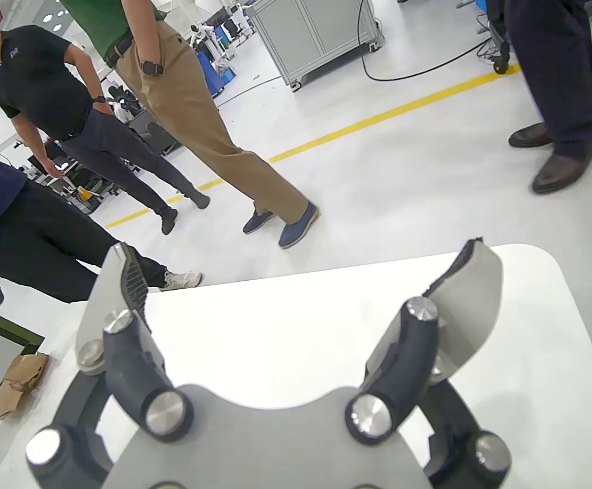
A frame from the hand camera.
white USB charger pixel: No white USB charger in this image
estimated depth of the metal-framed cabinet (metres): 2.06
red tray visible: False
